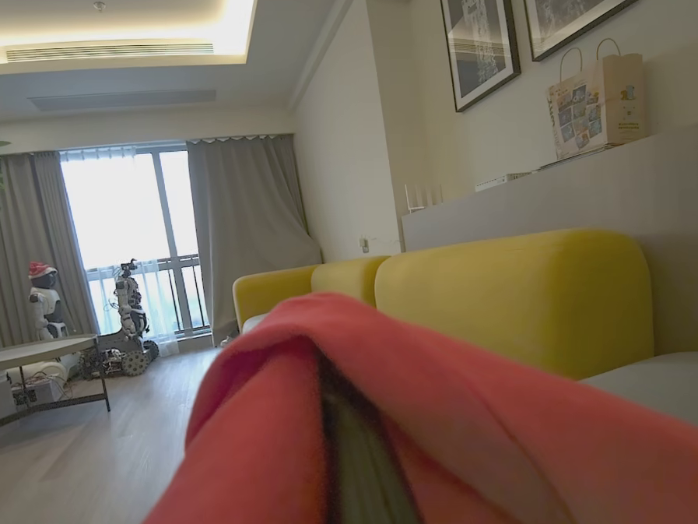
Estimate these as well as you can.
Question: Work out whether the spot at pixel (65, 6) or the spot at pixel (521, 145) is the more distant one. Reply in plain English.
Answer: I think the spot at pixel (65, 6).

Question: 1 m — is the spot at pixel (365, 167) closer than that to the camera? True or false?
Answer: false

Question: For my depth test, please say which of the spot at pixel (49, 431) and the spot at pixel (320, 233) is the farther object. Reply in plain English.
Answer: The spot at pixel (320, 233) sits farther back.

Question: Estimate depth: the spot at pixel (590, 191). Answer in meters. Reply in plain English.
Answer: Its depth is about 1.1 m.

Question: the camera and the spot at pixel (593, 96) more than 3 m apart? True or false?
Answer: false

